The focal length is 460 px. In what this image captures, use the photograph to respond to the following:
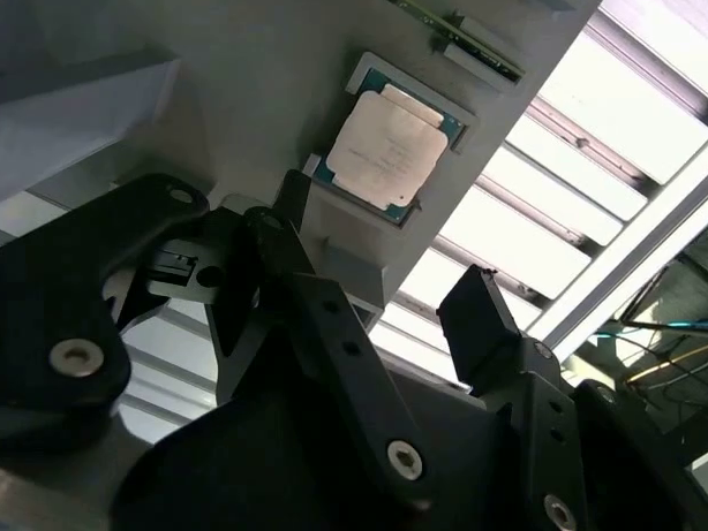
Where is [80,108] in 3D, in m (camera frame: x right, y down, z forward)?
(-0.081, -0.047, 0.134)

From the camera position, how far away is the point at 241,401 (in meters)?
0.071

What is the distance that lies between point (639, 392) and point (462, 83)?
1.531 meters

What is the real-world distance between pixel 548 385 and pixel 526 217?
15.3 centimetres

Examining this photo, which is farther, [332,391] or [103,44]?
[103,44]

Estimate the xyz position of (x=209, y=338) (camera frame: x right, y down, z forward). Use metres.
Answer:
(-0.087, 0.044, 0.275)

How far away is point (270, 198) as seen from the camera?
0.732 ft

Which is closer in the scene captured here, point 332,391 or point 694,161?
point 332,391

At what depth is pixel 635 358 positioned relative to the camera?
4.372ft

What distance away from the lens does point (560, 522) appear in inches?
2.56

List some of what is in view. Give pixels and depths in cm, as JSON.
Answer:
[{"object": "chip", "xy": [392, 149], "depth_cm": 19.6}]

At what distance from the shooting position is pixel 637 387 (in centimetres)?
138.4

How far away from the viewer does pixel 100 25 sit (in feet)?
0.617

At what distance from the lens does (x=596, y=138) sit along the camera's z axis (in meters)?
0.215

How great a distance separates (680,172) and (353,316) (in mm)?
217

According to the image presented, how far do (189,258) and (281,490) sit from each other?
0.184 ft

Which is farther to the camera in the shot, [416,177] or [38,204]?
[38,204]

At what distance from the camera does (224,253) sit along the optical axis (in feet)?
0.339
